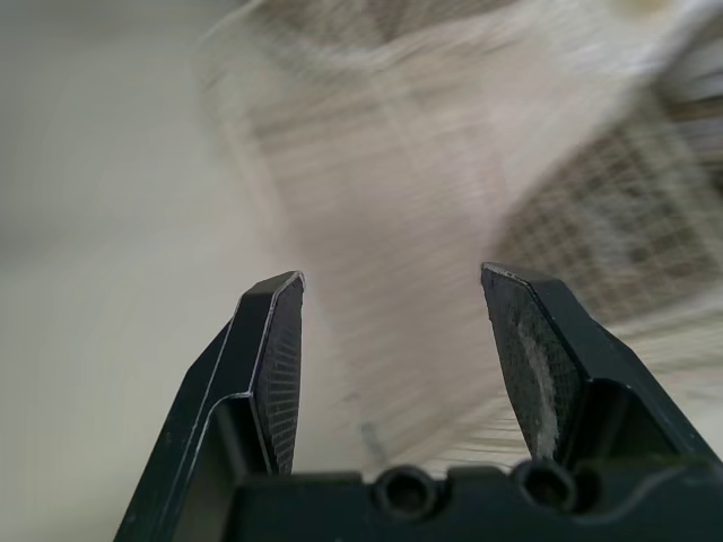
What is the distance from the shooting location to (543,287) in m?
0.08

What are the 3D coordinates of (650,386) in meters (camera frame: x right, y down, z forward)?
(0.041, 0.016, 0.060)

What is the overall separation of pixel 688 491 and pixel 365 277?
264 mm

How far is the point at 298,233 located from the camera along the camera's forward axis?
0.31m

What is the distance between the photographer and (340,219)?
12.62 inches

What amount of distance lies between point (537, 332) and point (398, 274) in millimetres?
245

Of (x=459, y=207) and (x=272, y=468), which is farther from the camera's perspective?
(x=459, y=207)

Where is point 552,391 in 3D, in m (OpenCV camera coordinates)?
(0.030, 0.019, 0.068)

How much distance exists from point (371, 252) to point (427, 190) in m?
0.07

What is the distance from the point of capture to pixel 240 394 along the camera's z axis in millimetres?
61

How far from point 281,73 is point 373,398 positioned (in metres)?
0.26

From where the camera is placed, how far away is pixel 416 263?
32.4 centimetres

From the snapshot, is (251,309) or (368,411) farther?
(368,411)

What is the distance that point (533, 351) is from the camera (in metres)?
0.07

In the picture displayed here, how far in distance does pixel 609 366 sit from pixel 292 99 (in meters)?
0.33

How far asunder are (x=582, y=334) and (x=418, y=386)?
240 millimetres

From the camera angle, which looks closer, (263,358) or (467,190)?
(263,358)

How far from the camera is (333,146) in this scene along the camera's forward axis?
0.34m

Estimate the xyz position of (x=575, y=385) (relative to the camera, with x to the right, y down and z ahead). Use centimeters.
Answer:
(3.1, 1.7, 6.2)

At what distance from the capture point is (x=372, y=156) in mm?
343

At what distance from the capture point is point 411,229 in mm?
332
